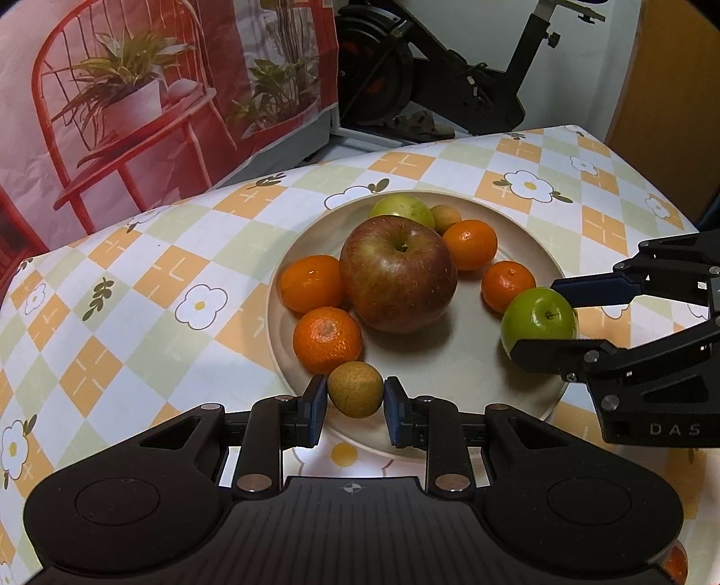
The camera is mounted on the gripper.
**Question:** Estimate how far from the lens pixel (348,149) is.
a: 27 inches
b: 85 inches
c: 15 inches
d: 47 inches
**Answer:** d

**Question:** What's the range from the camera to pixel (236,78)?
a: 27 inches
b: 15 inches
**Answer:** a

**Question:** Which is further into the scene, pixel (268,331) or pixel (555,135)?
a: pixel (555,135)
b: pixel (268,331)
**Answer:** a

